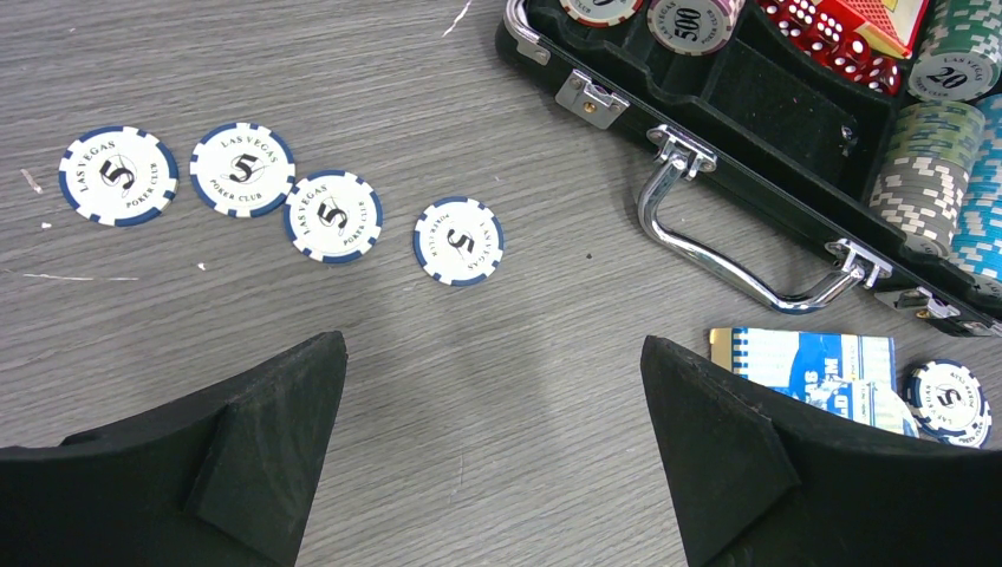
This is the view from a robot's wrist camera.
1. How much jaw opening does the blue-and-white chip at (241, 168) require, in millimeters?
40
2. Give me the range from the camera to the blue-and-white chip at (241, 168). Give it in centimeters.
20.8
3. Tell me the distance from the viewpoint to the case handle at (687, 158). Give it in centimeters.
22.7
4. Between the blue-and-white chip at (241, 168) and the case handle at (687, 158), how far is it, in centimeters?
19.1
